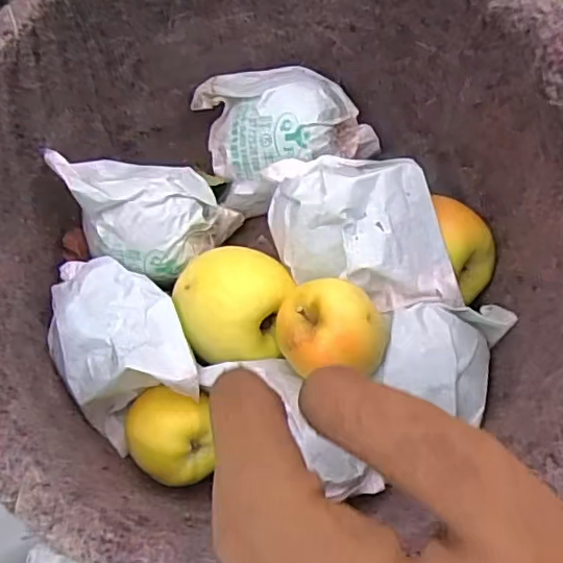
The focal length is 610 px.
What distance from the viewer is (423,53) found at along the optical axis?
1.415ft

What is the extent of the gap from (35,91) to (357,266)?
0.230m

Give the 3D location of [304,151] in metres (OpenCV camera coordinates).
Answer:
(0.017, -0.093, 0.441)

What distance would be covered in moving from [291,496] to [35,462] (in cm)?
16.1

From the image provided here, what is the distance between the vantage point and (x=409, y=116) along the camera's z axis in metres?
0.477

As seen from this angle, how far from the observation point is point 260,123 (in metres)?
0.444

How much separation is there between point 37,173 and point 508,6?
0.311m

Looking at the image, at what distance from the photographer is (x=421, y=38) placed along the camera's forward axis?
0.424 m

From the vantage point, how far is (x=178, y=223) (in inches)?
16.58

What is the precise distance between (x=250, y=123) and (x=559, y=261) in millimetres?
229

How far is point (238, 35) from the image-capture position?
0.464m

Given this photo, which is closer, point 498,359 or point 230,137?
point 498,359

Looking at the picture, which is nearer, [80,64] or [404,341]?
[404,341]

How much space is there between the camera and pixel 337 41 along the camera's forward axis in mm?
458

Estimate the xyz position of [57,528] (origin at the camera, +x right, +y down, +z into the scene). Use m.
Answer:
(-0.092, 0.101, 0.248)

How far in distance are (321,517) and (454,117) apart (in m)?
0.359

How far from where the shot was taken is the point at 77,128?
44.1cm

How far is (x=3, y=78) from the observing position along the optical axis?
0.360 m

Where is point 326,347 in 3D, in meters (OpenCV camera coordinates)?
(0.026, 0.038, 0.351)

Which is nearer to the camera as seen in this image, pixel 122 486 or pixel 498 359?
pixel 122 486

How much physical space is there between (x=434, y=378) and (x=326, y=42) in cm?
26.1

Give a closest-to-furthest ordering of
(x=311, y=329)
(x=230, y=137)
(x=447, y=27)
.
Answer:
(x=311, y=329) → (x=447, y=27) → (x=230, y=137)

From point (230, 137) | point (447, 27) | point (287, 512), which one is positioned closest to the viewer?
point (287, 512)
